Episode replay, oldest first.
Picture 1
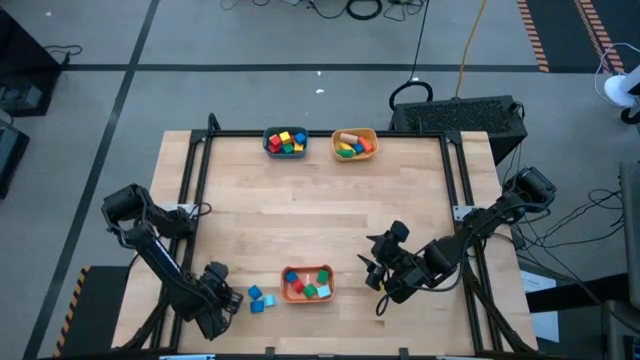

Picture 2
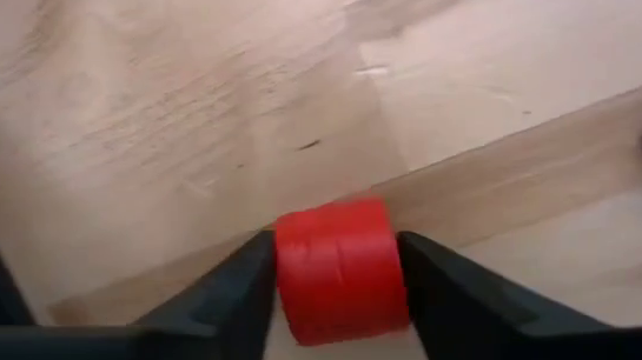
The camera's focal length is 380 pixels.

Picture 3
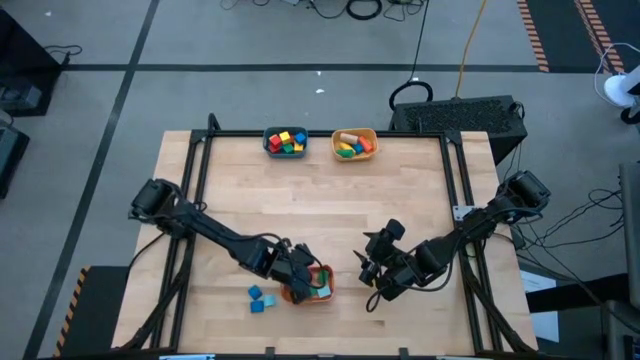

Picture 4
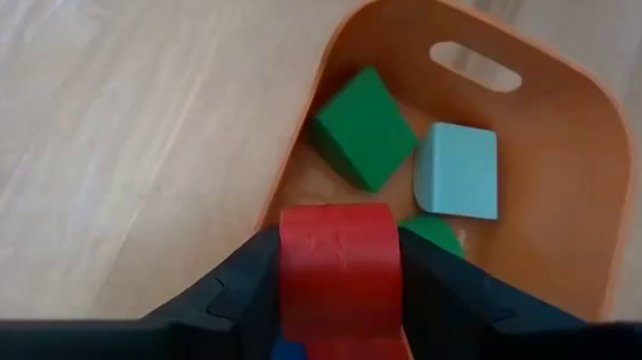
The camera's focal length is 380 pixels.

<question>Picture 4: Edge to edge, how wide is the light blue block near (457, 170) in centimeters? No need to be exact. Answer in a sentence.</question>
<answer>The breadth of the light blue block near (457, 170) is about 3 cm.</answer>
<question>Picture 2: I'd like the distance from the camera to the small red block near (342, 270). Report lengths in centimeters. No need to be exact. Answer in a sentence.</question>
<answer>The picture puts the small red block near (342, 270) at a depth of 9 cm.</answer>
